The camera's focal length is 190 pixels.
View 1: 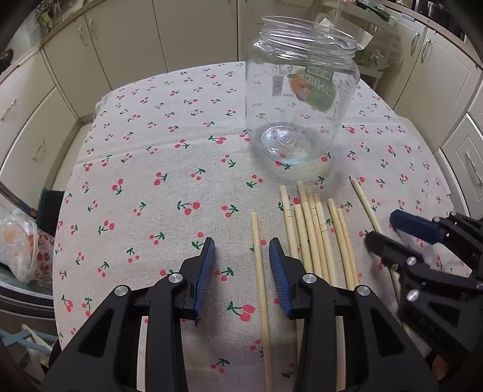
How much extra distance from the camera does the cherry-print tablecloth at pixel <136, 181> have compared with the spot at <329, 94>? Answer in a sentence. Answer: The front-to-back separation from the spot at <329, 94> back to the cherry-print tablecloth at pixel <136, 181> is 0.059m.
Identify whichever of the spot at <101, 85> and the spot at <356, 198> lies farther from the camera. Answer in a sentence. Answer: Ranking the spot at <101, 85> and the spot at <356, 198> by depth, the farther comes out as the spot at <101, 85>.
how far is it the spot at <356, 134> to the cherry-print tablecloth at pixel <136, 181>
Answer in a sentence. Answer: A straight line from the spot at <356, 134> to the cherry-print tablecloth at pixel <136, 181> would be 0.255m long.
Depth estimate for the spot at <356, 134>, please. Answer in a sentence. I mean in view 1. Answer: From the lens, the spot at <356, 134> is about 0.190m away.
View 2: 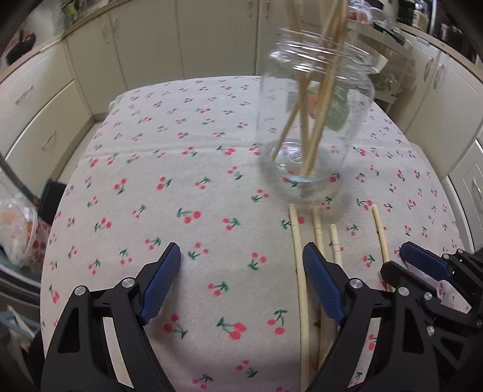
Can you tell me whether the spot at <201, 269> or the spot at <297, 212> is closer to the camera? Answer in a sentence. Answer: Comparing the spot at <201, 269> with the spot at <297, 212>, the nearer to the camera is the spot at <201, 269>.
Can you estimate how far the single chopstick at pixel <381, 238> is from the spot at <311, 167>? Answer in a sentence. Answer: A straight line from the spot at <311, 167> to the single chopstick at pixel <381, 238> would be 0.093m long.
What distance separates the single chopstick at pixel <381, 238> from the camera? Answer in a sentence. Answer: The camera sees the single chopstick at pixel <381, 238> at a depth of 0.128m.
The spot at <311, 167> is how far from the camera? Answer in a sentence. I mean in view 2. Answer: The spot at <311, 167> lies at roughly 0.144m from the camera.
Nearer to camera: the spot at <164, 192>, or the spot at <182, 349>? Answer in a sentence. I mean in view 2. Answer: Of the two, the spot at <164, 192> and the spot at <182, 349>, the one nearest the camera is the spot at <182, 349>.
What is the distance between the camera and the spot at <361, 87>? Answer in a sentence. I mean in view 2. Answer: The photo places the spot at <361, 87> at a depth of 0.082m.
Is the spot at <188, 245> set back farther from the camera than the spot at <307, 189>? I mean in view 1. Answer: no
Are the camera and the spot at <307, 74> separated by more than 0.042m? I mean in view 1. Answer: yes
